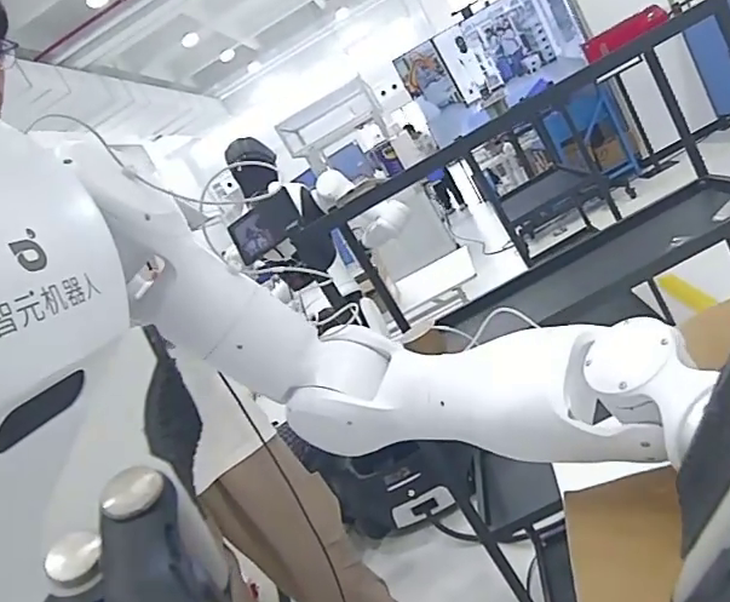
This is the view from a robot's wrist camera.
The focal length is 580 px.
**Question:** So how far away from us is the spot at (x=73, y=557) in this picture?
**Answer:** It's roughly 3.4 in from the lens.

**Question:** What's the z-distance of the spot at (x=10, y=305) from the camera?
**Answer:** 11.9 in.

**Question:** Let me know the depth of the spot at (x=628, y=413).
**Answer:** The camera is 15.6 in from the spot at (x=628, y=413).

